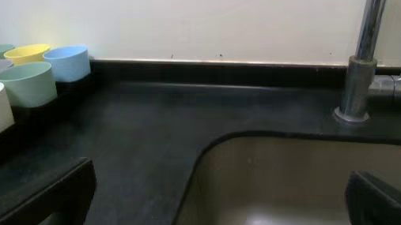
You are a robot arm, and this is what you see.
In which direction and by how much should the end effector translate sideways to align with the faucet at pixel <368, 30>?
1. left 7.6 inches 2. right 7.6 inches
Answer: 2
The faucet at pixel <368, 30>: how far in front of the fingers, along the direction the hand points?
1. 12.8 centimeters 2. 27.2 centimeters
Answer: 2
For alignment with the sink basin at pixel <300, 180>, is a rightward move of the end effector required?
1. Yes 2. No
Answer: 1
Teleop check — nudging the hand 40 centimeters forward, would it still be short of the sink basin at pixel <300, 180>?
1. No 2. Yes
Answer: 1
